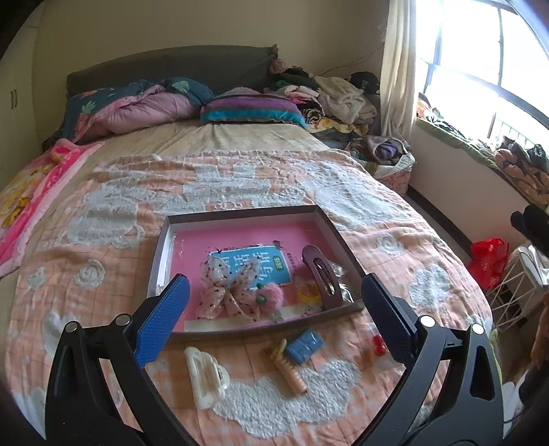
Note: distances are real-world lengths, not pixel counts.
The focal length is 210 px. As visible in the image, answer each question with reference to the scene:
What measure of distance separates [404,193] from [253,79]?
167.5 centimetres

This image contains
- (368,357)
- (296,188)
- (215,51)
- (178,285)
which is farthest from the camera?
(215,51)

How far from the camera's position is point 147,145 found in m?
0.776

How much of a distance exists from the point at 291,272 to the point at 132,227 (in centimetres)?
32.5

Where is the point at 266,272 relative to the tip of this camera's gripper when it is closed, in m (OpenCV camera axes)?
(-0.011, 0.049, 0.190)

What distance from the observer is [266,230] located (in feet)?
1.324

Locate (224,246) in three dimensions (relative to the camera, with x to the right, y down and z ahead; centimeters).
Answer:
(-8.7, 4.8, 36.1)

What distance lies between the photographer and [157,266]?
0.905 ft

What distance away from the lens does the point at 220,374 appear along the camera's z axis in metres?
0.177

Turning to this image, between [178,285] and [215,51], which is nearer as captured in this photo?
[178,285]

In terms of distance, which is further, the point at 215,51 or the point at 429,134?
the point at 215,51

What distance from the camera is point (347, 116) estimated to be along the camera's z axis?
1521 millimetres

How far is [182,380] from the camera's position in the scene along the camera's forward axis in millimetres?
176

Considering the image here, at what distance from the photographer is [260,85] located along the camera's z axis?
1703mm

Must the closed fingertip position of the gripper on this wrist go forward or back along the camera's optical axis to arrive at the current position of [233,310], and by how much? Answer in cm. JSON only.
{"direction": "forward", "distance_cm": 11.4}

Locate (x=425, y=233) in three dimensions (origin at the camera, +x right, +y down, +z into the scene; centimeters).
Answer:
(38.1, 3.7, 43.1)

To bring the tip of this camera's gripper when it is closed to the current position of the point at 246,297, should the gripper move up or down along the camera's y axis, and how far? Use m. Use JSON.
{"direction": "down", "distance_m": 0.068}

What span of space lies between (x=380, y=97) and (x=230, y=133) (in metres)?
1.447

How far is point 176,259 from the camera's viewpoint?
324 mm

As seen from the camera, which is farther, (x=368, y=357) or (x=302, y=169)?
(x=302, y=169)

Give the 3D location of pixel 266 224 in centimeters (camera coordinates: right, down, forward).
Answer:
(-1.4, 1.2, 41.4)

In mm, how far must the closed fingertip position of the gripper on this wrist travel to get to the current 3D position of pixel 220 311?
158

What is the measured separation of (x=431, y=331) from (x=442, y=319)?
34.9 centimetres

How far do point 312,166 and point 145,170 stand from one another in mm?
537

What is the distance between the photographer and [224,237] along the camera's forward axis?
0.376 m

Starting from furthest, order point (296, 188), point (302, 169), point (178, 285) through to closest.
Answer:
point (302, 169)
point (296, 188)
point (178, 285)

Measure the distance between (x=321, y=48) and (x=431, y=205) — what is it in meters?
1.922
